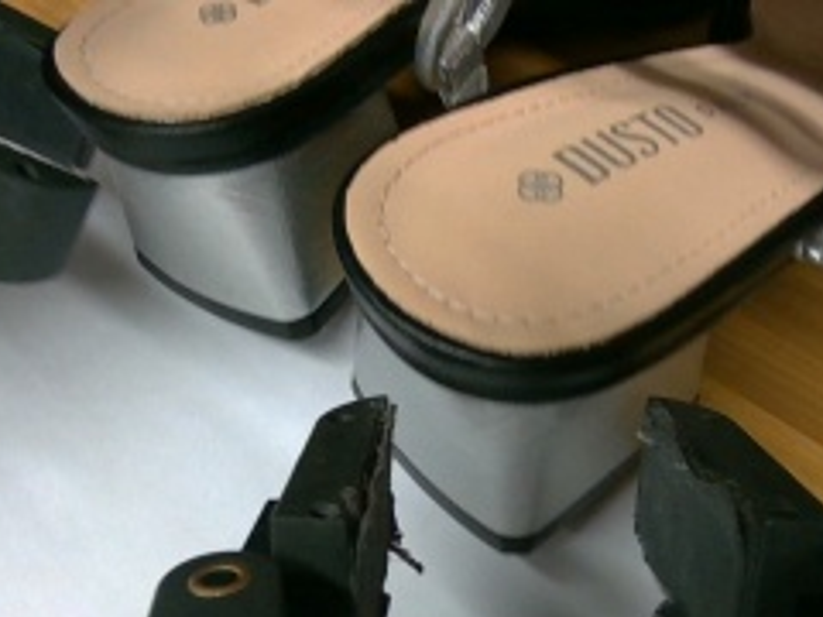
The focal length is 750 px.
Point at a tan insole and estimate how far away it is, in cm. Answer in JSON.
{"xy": [173, 59], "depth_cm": 12.7}
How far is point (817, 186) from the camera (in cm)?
11.6
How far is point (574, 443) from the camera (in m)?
0.100
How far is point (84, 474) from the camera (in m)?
0.162
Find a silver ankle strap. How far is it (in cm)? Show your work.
Pixel: (440, 70)
Endpoints: (418, 36), (481, 53)
Size in pixels = sqrt((481 - 418)^2 + (53 - 36)^2) = 65 px
True size: about 1.2 cm
Distance from the camera = focal length * true size / size in pixels = 750 * 1.2 / 65 = 13.8 cm
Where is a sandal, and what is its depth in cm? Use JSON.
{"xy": [567, 221], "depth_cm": 10.5}
